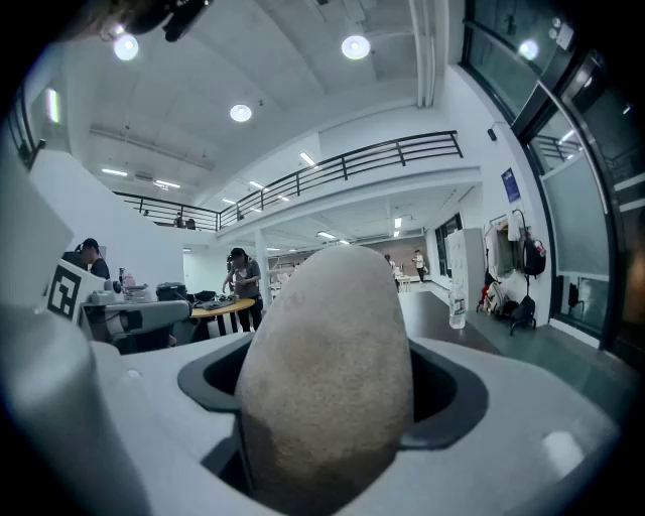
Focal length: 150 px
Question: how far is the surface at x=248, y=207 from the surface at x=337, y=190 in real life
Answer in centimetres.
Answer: Somewhere around 325.2cm.

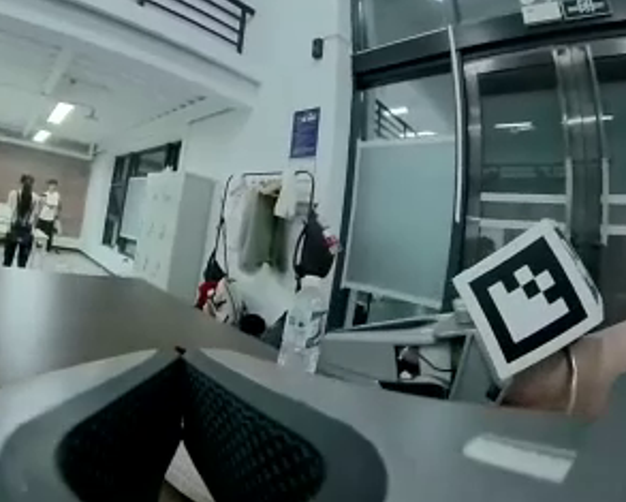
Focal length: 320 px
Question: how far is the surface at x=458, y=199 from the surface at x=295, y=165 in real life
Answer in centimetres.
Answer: Somewhere around 137.2cm.

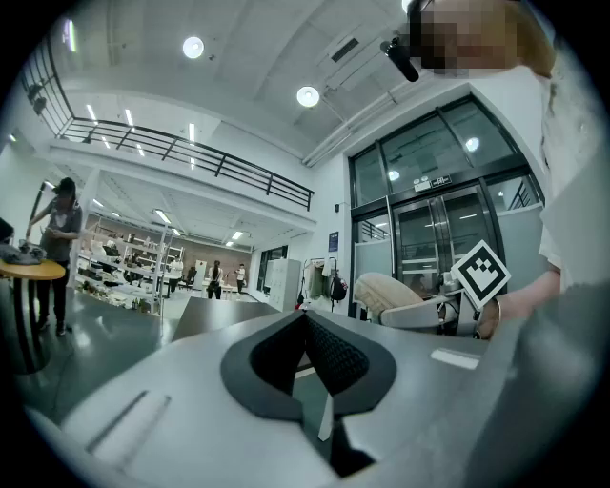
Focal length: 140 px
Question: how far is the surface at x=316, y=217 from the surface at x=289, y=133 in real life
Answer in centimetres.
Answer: Somewhere around 307.3cm.

